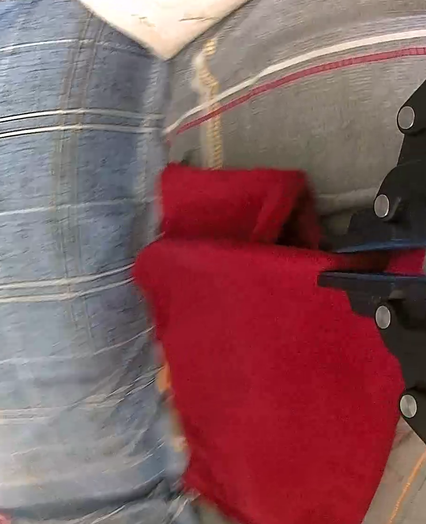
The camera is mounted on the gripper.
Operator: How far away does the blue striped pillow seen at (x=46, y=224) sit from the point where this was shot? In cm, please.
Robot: 23.2 cm.
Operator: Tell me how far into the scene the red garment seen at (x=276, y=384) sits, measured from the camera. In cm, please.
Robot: 16.0 cm.
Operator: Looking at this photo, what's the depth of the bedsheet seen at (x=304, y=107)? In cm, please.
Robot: 14.1 cm.
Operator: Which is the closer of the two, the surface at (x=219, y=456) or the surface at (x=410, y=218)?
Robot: The surface at (x=410, y=218).
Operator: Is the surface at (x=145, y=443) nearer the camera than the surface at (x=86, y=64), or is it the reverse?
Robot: The surface at (x=86, y=64).
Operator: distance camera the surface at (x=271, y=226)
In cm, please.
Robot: 13.7 cm.
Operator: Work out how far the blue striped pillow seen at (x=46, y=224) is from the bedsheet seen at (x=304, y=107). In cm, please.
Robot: 22.7 cm.
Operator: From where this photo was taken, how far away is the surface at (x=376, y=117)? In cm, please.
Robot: 11.4 cm.
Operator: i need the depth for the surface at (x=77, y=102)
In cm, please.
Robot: 20.7 cm.
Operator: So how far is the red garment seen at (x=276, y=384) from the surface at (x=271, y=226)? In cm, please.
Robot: 9.4 cm.
